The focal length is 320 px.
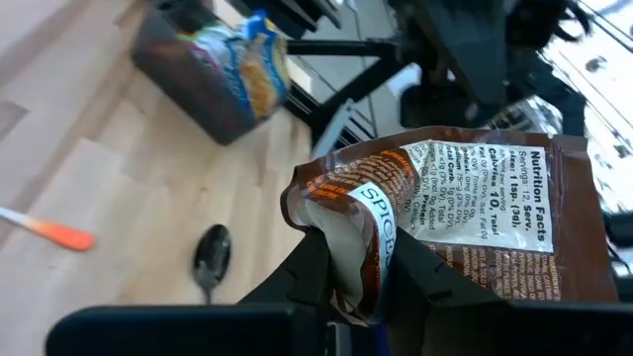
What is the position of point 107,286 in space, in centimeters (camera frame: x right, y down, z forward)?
(-18.4, 9.2, 27.6)

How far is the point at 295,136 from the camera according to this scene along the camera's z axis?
617 millimetres

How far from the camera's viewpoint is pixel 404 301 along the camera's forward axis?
0.070 meters

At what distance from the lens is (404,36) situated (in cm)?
23.8

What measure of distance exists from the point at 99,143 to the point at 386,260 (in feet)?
1.156

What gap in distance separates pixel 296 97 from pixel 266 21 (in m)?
0.268

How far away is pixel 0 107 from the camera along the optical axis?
279 mm

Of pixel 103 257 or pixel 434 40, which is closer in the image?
pixel 434 40

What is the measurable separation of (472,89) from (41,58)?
40.5cm

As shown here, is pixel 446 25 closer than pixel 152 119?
Yes

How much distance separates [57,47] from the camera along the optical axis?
0.342 meters

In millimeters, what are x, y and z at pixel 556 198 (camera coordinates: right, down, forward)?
(80, 6, 107)

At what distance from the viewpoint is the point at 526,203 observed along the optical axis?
0.107 metres

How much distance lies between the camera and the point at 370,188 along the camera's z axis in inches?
3.50

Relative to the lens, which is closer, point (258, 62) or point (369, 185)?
point (369, 185)

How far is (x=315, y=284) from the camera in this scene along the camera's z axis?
0.216ft

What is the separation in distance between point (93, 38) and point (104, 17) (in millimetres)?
46
